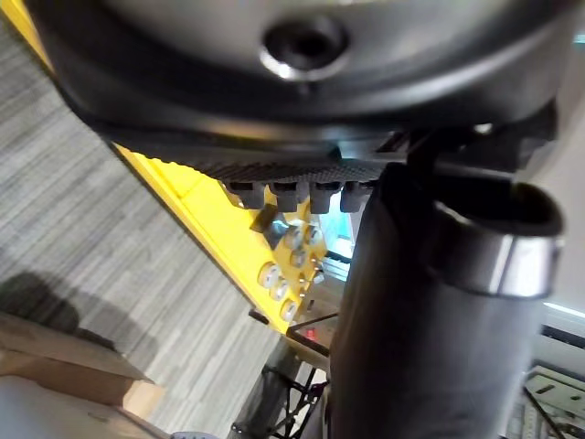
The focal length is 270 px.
Q1. Depth to the surface at (217,171), please. Roughly is fine.
A1. roughly 8 centimeters

Q2. Depth to the surface at (80,189), please. Roughly is fine.
A2. roughly 68 centimeters

Q3. Depth to the surface at (136,348), please. Roughly is fine.
A3. roughly 92 centimeters

Q4. Depth to the surface at (162,333), please. Roughly is fine.
A4. roughly 100 centimeters

Q5. Depth to the surface at (220,350), please. Roughly is fine.
A5. roughly 137 centimeters

Q6. Depth to the surface at (487,315), please. Roughly is fine.
A6. roughly 5 centimeters

Q7. So is the surface at (161,217) further from the camera than 40 centimeters, would you say? Write 1 for yes and 0 for no.
A7. 1

Q8. how far the surface at (162,333) from the surface at (217,171)
Roughly is fine.
A8. roughly 112 centimeters

